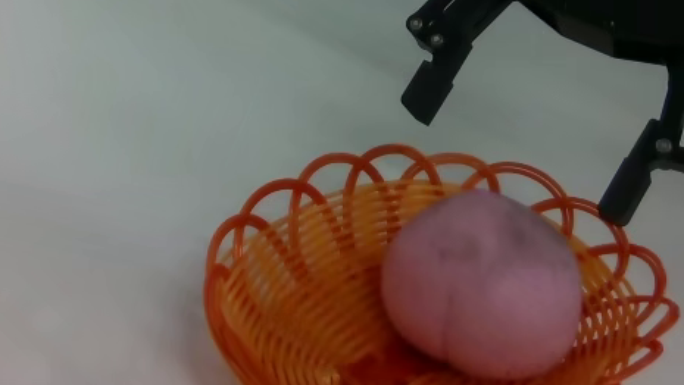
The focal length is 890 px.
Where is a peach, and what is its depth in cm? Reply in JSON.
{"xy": [481, 281], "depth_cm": 26.9}
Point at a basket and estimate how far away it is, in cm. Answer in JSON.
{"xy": [290, 293], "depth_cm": 29.4}
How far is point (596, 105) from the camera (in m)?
0.538
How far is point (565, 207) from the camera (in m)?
0.346
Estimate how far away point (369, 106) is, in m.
0.469
